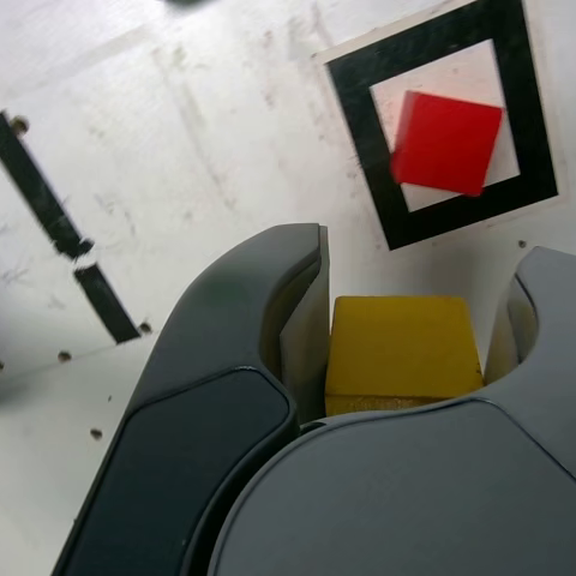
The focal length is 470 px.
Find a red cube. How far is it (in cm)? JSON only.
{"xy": [445, 135], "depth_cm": 21.2}
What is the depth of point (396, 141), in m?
0.24
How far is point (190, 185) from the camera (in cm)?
26.7
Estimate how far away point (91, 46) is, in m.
0.24
